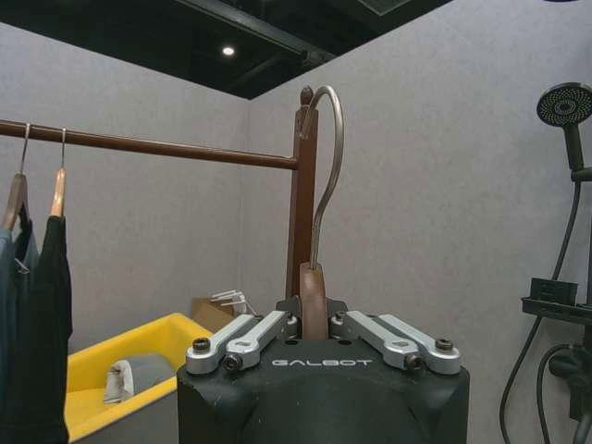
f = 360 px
pixel x=124, y=195 to pixel x=446, y=35 depth separation: 0.73 meters.
pixel x=384, y=68 to pixel x=431, y=211 depth separation: 0.22 meters.
point-to-point distance pixel x=401, y=188–pixel x=446, y=35: 0.61 meters.
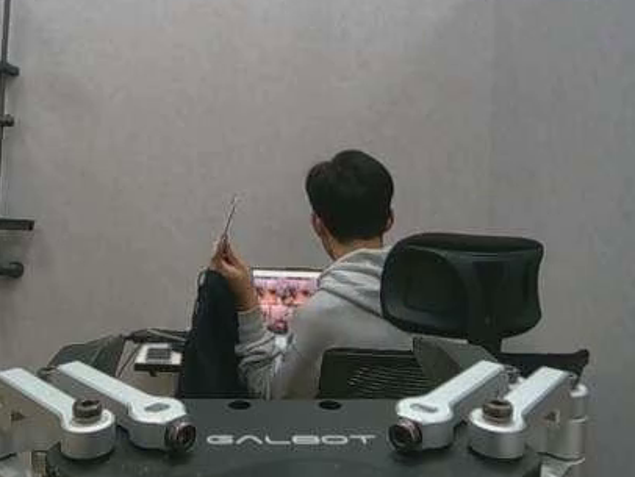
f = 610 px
pixel x=80, y=332 to pixel x=388, y=271 depth separation: 1.17 meters.
point-to-point distance pixel x=388, y=271–pixel x=244, y=80: 1.48 meters.
